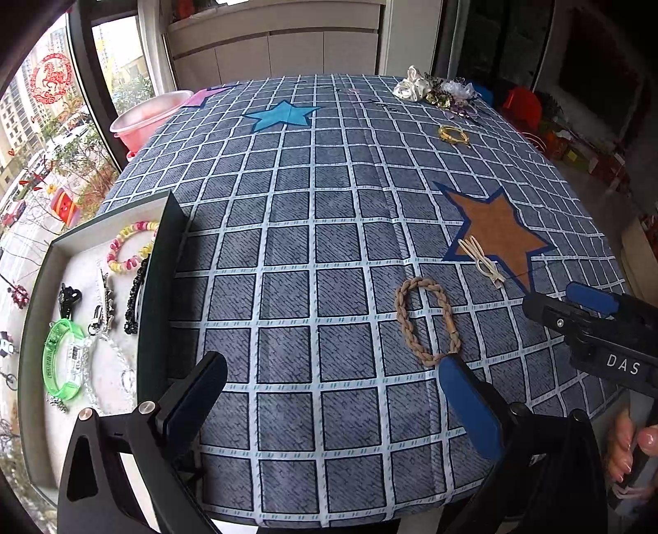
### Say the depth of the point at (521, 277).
18.6 cm

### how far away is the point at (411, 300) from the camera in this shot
17.3 cm

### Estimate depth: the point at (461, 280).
18.4 cm

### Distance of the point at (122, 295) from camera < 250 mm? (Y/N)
Y

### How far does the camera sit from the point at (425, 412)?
13.5 cm

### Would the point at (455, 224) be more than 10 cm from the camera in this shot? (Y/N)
Y

